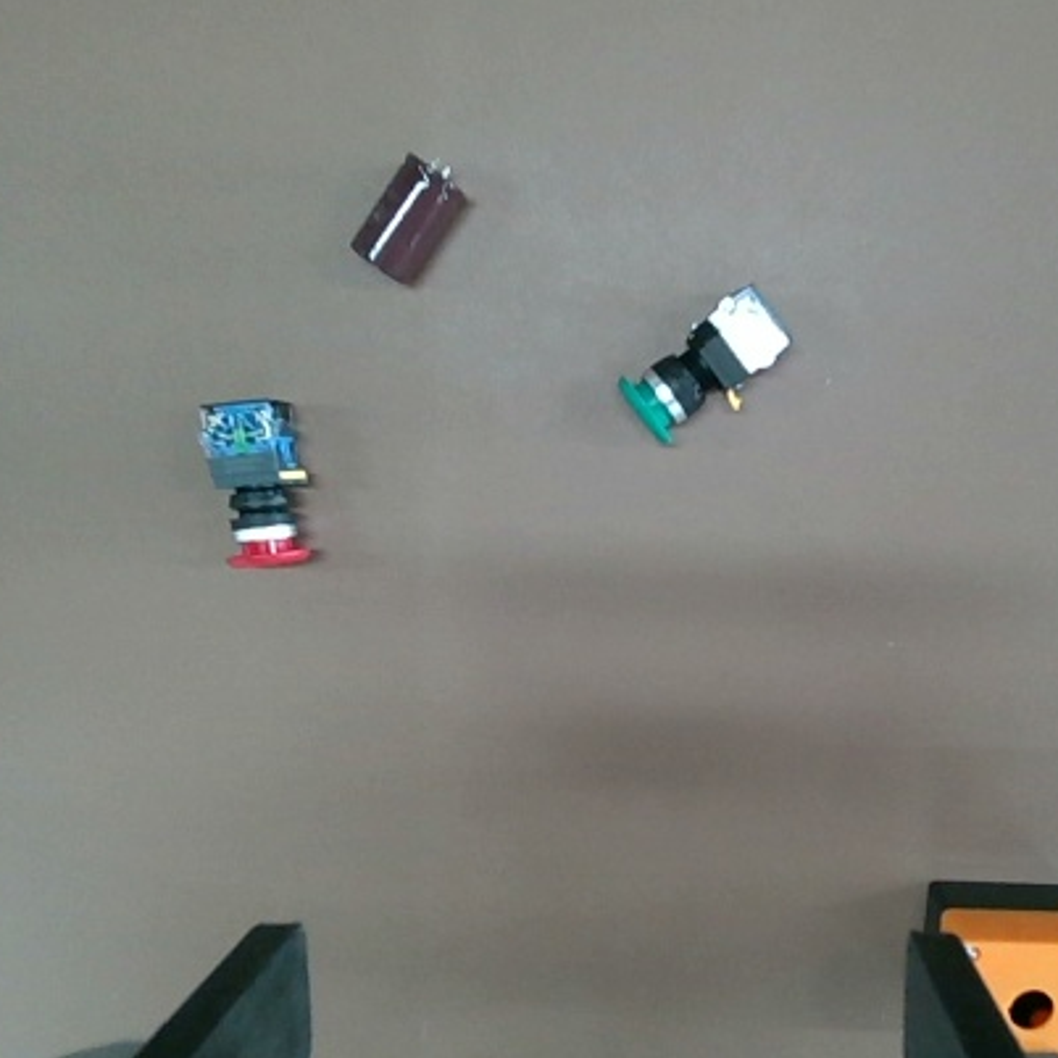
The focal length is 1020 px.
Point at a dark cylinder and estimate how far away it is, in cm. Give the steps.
Position in the image: (409, 222)
Edge pixels: (380, 269), (445, 167)
Size in pixels = √((445 − 380)² + (269 − 167)²) = 121 px
Actual size ≈ 5.5 cm
Depth = focal length × actual size / size in pixels = 1020 × 5.5 / 121 = 46.4 cm
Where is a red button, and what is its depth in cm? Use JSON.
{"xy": [259, 490], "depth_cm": 48.5}
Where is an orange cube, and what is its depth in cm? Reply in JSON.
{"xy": [1030, 975], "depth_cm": 48.8}
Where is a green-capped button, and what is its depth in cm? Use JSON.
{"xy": [698, 372], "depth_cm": 47.5}
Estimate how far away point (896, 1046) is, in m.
0.562
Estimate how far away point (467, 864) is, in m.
0.542
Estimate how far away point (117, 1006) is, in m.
0.559
